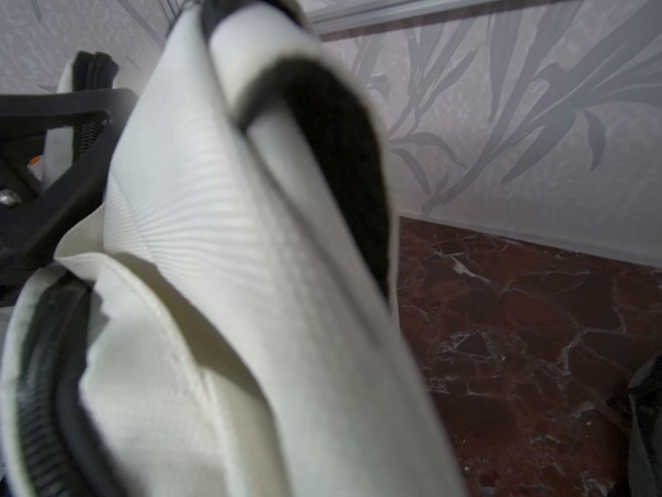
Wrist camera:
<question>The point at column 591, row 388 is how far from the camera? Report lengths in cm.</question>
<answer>Somewhere near 41.8 cm.</answer>
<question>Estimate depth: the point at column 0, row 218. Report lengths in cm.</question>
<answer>Roughly 8.4 cm from the viewpoint.</answer>
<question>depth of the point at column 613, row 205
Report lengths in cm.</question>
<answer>Around 51.7 cm.</answer>
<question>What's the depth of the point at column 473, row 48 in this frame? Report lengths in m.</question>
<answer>Approximately 0.459 m.</answer>
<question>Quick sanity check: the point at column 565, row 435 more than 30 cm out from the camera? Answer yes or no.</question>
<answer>yes</answer>
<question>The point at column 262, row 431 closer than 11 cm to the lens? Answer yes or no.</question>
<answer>yes</answer>
